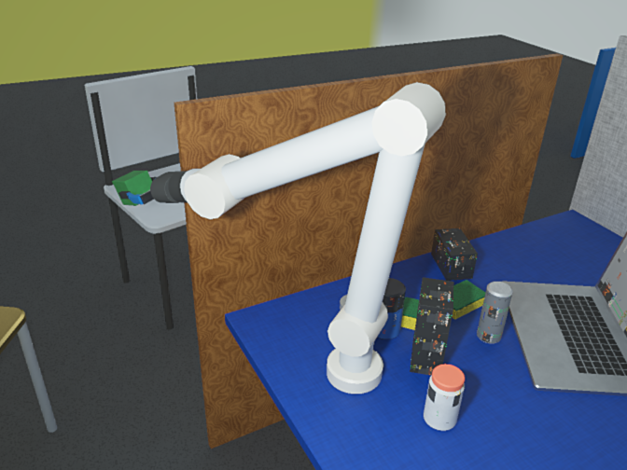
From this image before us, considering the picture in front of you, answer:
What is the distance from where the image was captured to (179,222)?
208.2cm

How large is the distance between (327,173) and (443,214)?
0.480 metres

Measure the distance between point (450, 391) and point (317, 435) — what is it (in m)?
0.247

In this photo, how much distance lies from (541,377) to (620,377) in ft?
0.540

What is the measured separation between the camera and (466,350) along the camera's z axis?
4.072 ft

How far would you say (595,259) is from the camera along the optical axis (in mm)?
1553

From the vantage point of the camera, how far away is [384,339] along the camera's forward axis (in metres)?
1.264

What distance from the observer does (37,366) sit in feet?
5.674

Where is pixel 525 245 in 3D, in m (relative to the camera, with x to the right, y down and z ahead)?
(0.587, 0.030, 1.604)

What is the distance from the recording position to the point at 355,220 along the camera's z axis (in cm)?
164.3

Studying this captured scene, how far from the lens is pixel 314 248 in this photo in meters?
1.622

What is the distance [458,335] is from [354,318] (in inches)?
13.42

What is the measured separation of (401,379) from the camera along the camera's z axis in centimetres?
116.6

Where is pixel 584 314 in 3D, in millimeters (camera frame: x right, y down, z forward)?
(625, 184, 1331)

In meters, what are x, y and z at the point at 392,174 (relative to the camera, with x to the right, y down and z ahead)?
(0.120, -0.091, 0.889)

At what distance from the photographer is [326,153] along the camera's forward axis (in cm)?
90.5

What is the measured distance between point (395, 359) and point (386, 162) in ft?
1.627
